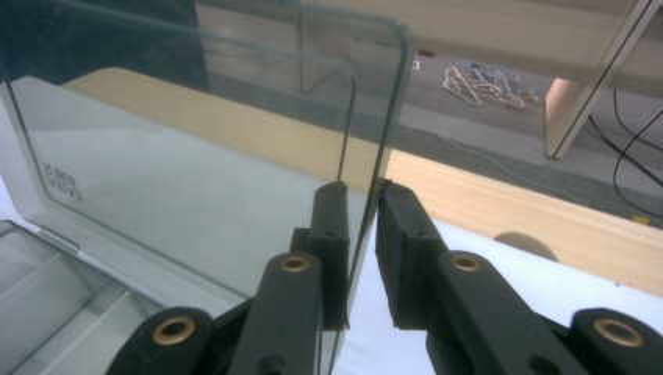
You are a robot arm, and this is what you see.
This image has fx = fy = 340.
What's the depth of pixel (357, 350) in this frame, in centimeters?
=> 18 cm
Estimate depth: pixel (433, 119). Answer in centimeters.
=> 161 cm
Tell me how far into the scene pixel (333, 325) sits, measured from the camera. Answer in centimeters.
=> 8 cm
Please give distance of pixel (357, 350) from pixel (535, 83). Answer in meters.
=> 2.17 m
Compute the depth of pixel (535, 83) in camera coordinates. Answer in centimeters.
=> 191 cm
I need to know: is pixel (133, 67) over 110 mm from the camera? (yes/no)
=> Yes
